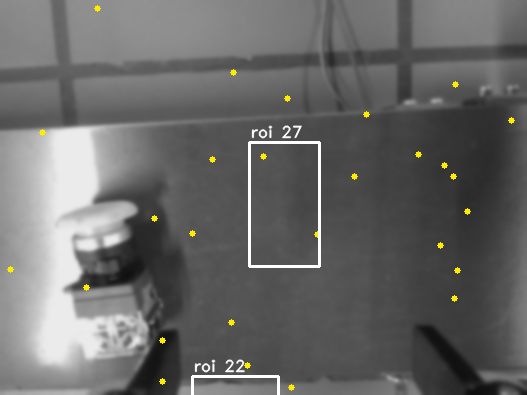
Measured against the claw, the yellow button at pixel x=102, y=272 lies left.
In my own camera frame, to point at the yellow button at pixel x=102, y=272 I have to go up.
